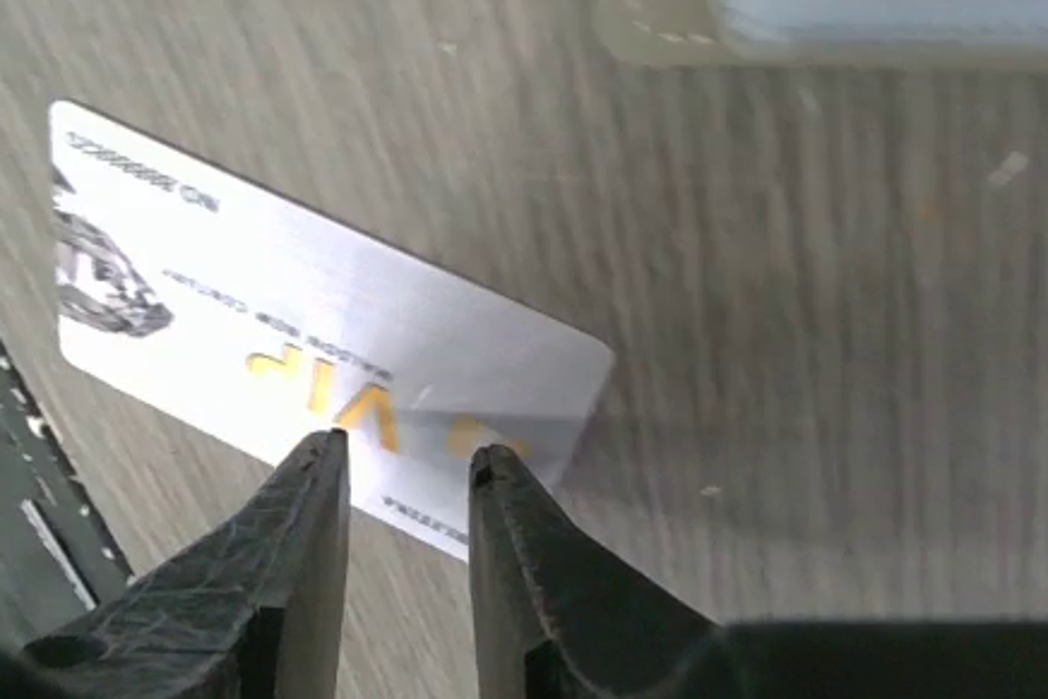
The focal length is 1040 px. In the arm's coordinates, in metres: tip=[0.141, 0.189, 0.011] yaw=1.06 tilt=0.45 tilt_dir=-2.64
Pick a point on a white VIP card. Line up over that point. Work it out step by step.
White VIP card: at (270, 325)
Going straight down, the gripper lands at: (424, 429)
Offset right in the image: about -0.024 m
Offset up in the image: about 0.013 m
Image right, in the arm's axes = (cos(yaw), sin(yaw)) = (cos(1.06), sin(1.06)) = (0.489, 0.872)
Image up, in the arm's axes = (-sin(yaw), cos(yaw)) = (-0.872, 0.489)
Move = offset right * image right + offset up * image up = -0.024 * (0.489, 0.872) + 0.013 * (-0.872, 0.489) = (-0.023, -0.015) m
Target = tip + move = (0.141, 0.189) + (-0.023, -0.015) = (0.118, 0.174) m
Length of the move = sqrt((-0.023)^2 + (-0.015)^2) = 0.027 m
Lined up already (within 0.02 m)? 0.027 >= 0.02, so no
